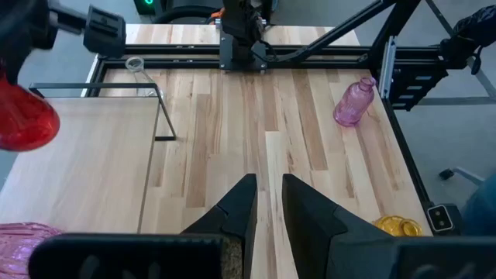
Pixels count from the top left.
Someone named the side of the red vase near (29, 121) that the pink vase near (357, 99) is on and got it wrong. Which side did they name, left or right?
[A] left [B] right

A

To bring the camera into contact with one of the red vase near (29, 121) or the pink vase near (357, 99), which needs less travel?
[A] the pink vase [B] the red vase

B

If something were placed exactly halfway between the red vase near (29, 121) and the pink vase near (357, 99), would it appear to the left of the red vase near (29, 121)?
[A] yes [B] no

B

Assuming identical actual sizes, which would cover more pixels: the red vase near (29, 121) or the pink vase near (357, 99)?
[A] the pink vase [B] the red vase

B

